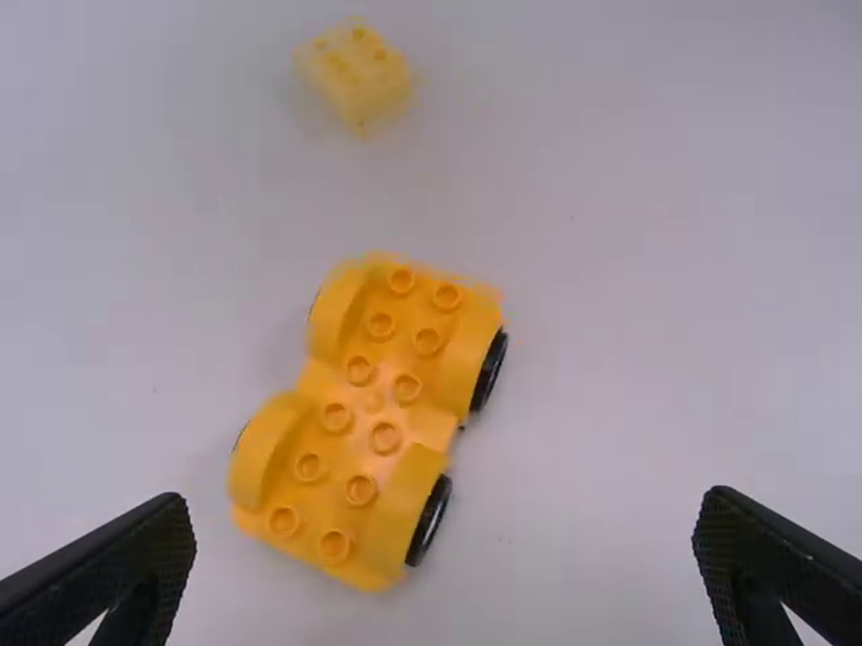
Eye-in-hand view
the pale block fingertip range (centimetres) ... 19
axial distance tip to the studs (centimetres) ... 6
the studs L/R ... left
